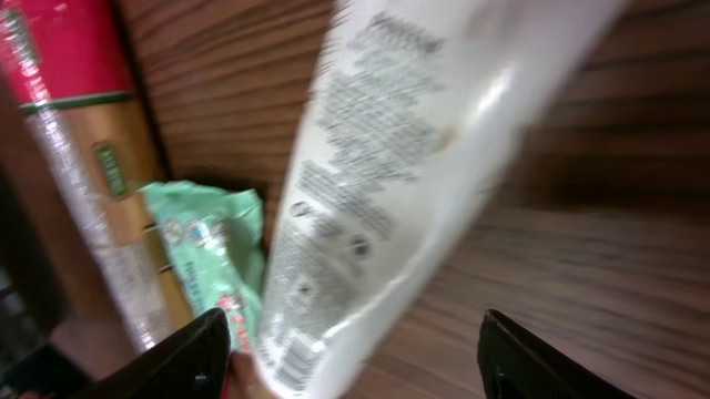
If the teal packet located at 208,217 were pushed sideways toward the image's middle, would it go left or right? right
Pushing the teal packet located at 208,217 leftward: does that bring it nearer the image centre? no
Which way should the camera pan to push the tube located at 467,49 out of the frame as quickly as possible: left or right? left
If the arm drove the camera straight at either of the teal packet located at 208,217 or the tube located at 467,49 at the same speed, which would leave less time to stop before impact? the tube
